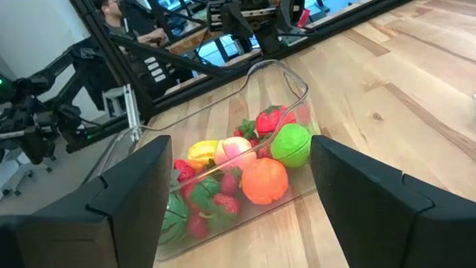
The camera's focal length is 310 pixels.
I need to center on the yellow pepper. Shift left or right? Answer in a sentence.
The side of the gripper that the yellow pepper is on is the left.

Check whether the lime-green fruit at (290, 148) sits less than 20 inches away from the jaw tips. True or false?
True

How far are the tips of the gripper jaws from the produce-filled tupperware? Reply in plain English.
Straight-line range from the fingertips to the produce-filled tupperware: 8.1 inches.

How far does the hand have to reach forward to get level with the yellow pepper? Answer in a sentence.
For the fingertips to be even with the yellow pepper, the arm must advance 9.0 inches.

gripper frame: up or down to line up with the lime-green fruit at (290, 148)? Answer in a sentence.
To aim directly at the lime-green fruit at (290, 148), the end effector must shift, in its own frame, down.

